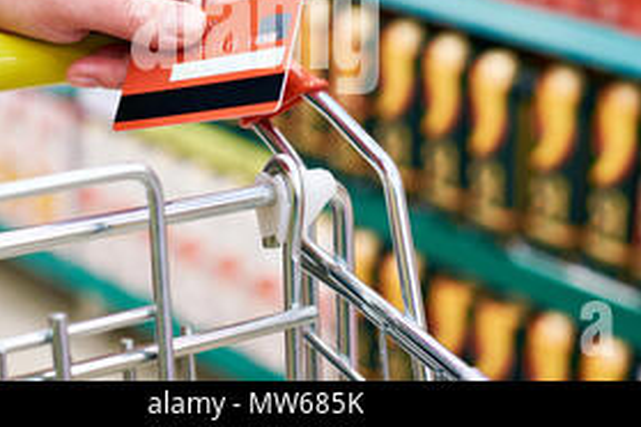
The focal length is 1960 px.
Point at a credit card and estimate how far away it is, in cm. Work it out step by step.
Position in the image: (217, 67)
Endpoints: (113, 125), (302, 8)
Span in the image = sqrt((302 - 113)^2 + (125 - 8)^2) = 222 px
Physical span: about 9.0 cm
Depth = focal length * physical span / span in the image = 1960 * 9.0 / 222 = 79.5 cm
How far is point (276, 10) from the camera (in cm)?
79.3
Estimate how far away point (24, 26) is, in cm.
82.0
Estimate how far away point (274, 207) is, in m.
0.809
